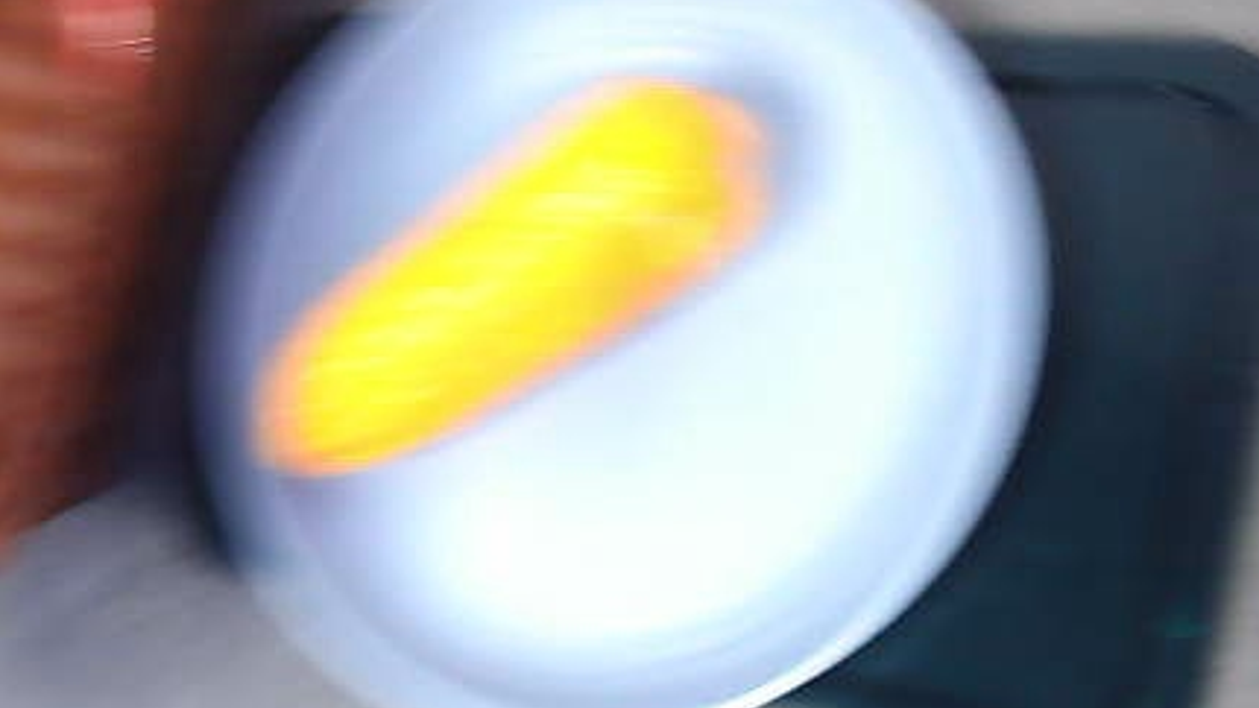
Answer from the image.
Input: How wide must the gripper open to fit around the corn @ (510, 276)?
[A] 1.0 in
[B] 1.8 in
Output: B
Input: Quick question, how long is the corn @ (510, 276)?
[A] 11.8 in
[B] 5.9 in
Output: B
